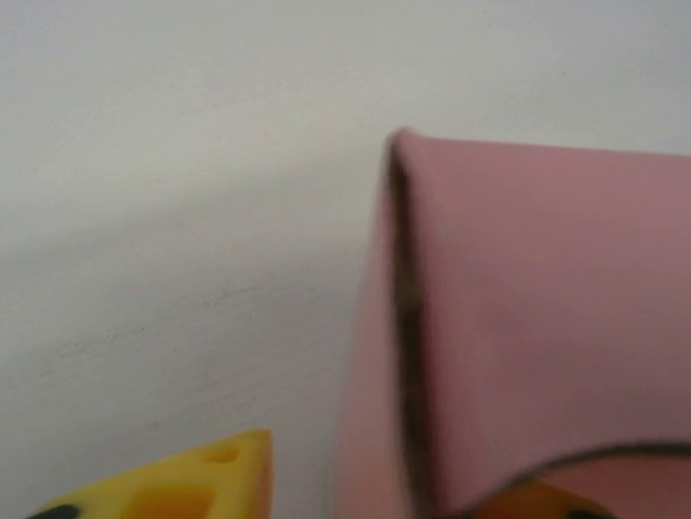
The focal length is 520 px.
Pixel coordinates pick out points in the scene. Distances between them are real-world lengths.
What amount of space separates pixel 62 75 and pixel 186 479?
9.10 inches

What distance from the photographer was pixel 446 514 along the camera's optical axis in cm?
7.2

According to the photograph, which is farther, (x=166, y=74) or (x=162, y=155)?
(x=166, y=74)

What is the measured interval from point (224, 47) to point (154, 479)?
0.233m

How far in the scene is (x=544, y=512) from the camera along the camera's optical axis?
6.4cm

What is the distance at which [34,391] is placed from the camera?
0.141 metres

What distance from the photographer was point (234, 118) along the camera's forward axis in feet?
0.726

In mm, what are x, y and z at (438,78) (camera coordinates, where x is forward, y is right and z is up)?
(247, 43, 85)

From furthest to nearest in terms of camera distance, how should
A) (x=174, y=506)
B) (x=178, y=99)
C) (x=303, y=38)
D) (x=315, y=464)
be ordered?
(x=303, y=38) → (x=178, y=99) → (x=315, y=464) → (x=174, y=506)

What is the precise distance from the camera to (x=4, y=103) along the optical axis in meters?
0.221

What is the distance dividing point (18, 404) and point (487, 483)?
0.423 feet

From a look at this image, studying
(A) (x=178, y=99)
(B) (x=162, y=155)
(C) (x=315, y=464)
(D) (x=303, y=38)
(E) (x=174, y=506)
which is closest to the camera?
(E) (x=174, y=506)

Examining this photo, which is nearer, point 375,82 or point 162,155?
point 162,155

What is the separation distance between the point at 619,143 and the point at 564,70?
0.055m

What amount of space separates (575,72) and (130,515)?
26.5 cm

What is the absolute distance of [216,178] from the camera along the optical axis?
0.649ft

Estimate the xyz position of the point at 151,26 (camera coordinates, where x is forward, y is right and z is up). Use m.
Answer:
(0.266, -0.101, 0.122)

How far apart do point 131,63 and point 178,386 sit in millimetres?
173

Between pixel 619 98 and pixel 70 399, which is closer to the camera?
pixel 70 399

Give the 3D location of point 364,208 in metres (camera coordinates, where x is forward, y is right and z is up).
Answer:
(0.191, 0.007, 0.018)

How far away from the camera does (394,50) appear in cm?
26.0

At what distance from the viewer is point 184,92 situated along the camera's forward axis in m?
0.231

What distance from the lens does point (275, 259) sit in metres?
0.175
